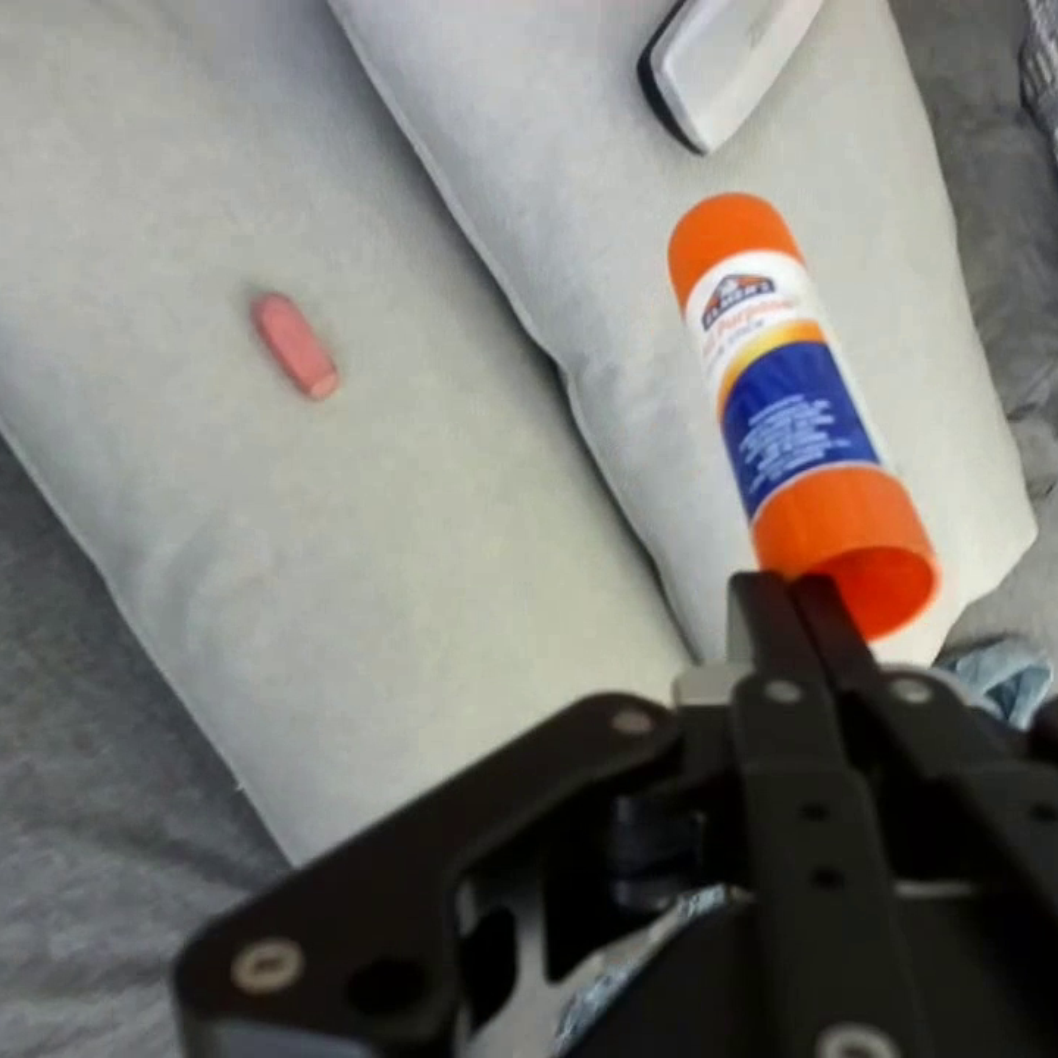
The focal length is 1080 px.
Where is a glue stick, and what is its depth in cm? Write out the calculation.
Location: (785, 397)
Opposite edges: (726, 450), (853, 392)
Size in pixels = √((853 - 726)² + (450 - 392)²) = 140 px
Physical size ≈ 2.4 cm
Distance = focal length × physical size / size in pixels = 1080 × 2.4 / 140 = 18.5 cm
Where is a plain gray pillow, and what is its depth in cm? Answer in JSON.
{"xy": [606, 279], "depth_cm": 59.0}
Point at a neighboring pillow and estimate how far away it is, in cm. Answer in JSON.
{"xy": [348, 560], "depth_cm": 62.2}
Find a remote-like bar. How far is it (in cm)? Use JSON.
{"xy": [729, 66], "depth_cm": 53.6}
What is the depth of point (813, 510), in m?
0.169
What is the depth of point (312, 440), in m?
0.597
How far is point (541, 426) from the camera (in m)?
0.691
